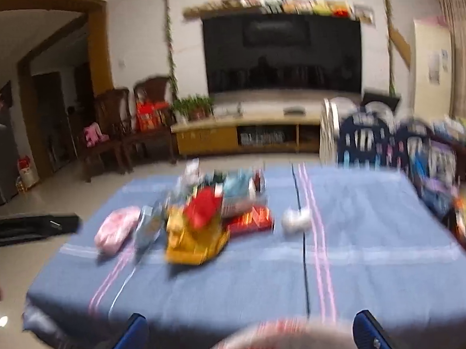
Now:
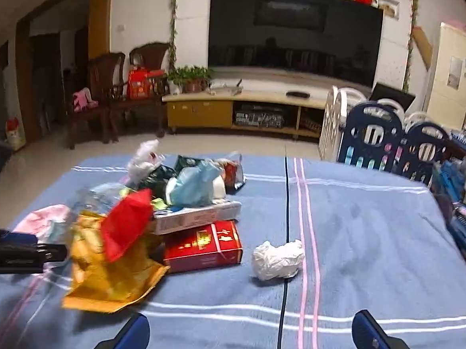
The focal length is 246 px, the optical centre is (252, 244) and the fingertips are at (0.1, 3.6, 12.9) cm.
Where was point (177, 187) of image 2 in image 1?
[227, 188]
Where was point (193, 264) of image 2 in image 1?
[243, 231]
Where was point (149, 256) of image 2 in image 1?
[220, 226]
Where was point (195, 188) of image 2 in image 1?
[240, 187]
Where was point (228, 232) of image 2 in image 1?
[263, 213]
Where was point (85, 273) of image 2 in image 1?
[180, 238]
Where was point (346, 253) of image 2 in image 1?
[340, 217]
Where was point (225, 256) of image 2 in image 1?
[262, 226]
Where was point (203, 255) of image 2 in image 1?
[249, 226]
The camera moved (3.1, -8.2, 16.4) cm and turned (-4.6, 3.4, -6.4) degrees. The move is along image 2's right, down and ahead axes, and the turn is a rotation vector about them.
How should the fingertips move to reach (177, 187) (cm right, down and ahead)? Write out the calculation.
In image 1: (227, 188)
Lens distortion: too large to triangulate
Estimated depth ≈ 29.2 cm
Right of the camera ≈ -9.5 cm
Down from the camera ≈ -7.2 cm
Offset = (right, down, depth) - fingertips = (-9.5, -7.2, 29.2) - (0.1, 3.6, 12.9) = (-9.6, -10.8, 16.3) cm
Is that point where the fingertips would close? no
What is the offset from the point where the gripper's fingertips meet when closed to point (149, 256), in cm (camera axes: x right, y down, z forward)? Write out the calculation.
In image 1: (220, 226)
Lens distortion: too large to triangulate
Estimated depth ≈ 25.6 cm
Right of the camera ≈ -11.4 cm
Down from the camera ≈ 1.3 cm
Offset = (right, down, depth) - fingertips = (-11.4, 1.3, 25.6) - (0.1, 3.6, 12.9) = (-11.5, -2.3, 12.7) cm
Is that point where the fingertips would close? no
